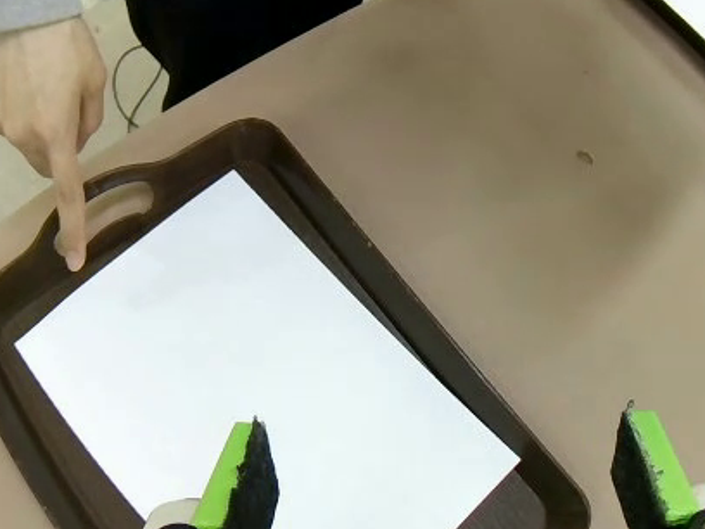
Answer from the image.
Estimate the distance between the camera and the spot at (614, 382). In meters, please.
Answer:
0.440 metres.
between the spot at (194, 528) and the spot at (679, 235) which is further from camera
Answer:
The spot at (679, 235).
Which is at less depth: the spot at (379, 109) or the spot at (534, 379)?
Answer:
The spot at (534, 379).
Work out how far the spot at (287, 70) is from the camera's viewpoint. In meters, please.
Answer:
0.509 metres.
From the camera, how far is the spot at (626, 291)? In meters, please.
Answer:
0.467 metres.
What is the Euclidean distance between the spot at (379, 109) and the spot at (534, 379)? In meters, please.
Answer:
0.248 metres.
